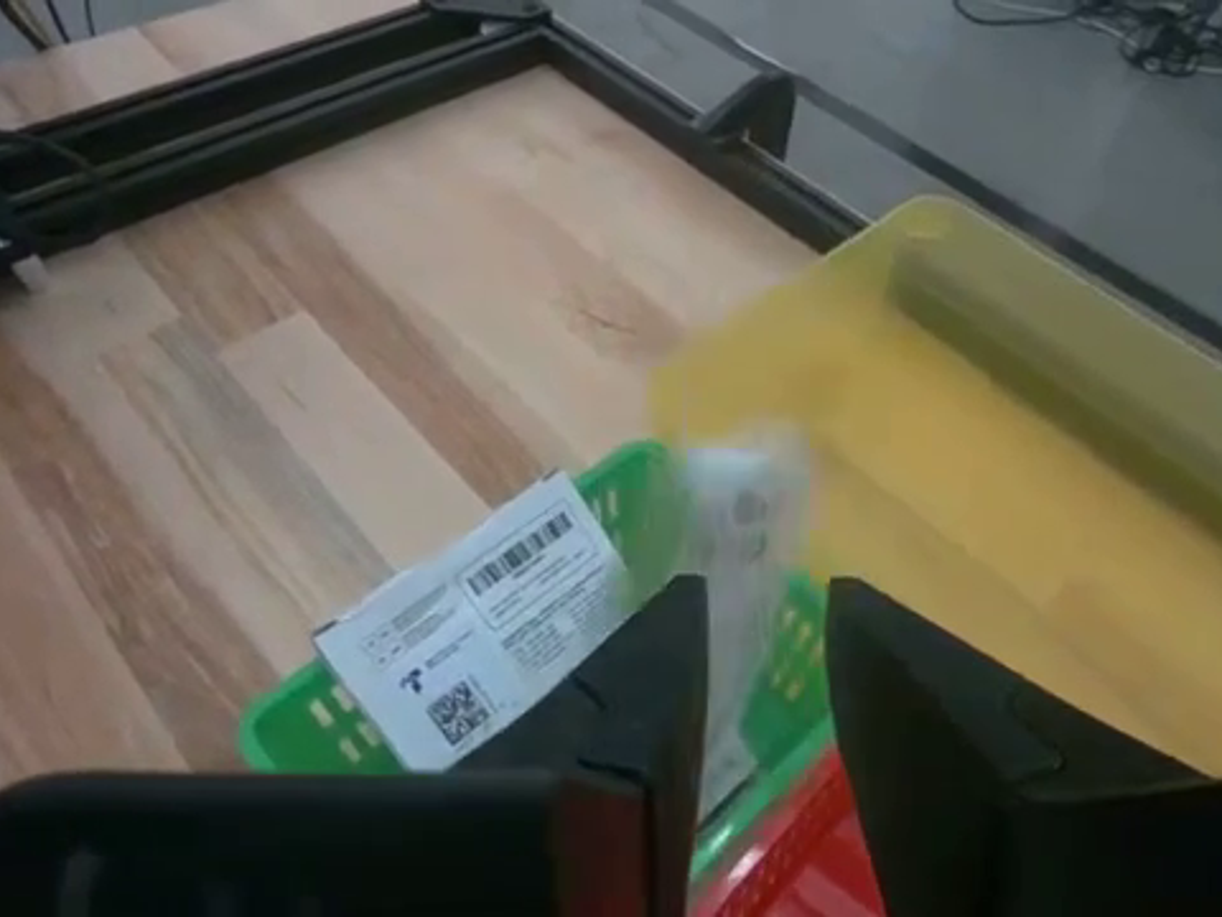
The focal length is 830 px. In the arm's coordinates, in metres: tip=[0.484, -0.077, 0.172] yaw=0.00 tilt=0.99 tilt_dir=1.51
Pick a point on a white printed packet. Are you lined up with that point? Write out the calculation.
White printed packet: pixel (487, 622)
Where the gripper would land if it went straight down: (666, 870)
Gap right in the image ≈ -0.057 m
Gap up in the image ≈ 0.053 m
Image right, in the arm's axes = (cos(yaw), sin(yaw)) = (cos(0.00), sin(0.00)) = (1.000, 0.000)
Image up, in the arm's axes = (-sin(yaw), cos(yaw)) = (0.000, 1.000)
Move = gap right × image right + gap up × image up = -0.057 × (1.000, 0.000) + 0.053 × (0.000, 1.000) = (-0.057, 0.053) m
New position = tip + move = (0.484, -0.077) + (-0.057, 0.053) = (0.427, -0.024) m
Distance to move = √((-0.057)² + 0.053²) = 0.078 m
Lined up (within 0.02 m)? 0.078 ≥ 0.02, so no
